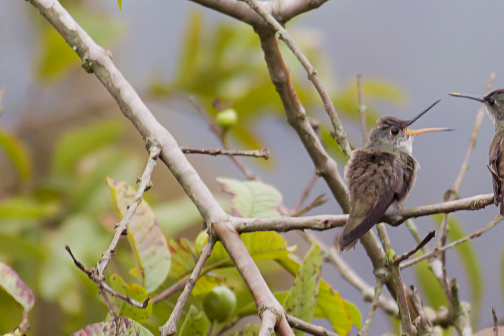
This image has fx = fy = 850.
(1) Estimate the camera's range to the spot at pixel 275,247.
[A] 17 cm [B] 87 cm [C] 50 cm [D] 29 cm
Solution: [C] 50 cm
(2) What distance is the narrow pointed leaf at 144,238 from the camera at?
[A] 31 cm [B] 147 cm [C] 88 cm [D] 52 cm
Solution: [D] 52 cm
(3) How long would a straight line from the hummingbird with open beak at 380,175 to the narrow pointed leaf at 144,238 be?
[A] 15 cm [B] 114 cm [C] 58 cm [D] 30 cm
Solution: [A] 15 cm
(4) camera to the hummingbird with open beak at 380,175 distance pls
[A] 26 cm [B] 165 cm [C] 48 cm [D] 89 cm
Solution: [C] 48 cm
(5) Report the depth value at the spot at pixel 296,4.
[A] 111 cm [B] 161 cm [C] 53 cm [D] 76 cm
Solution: [C] 53 cm
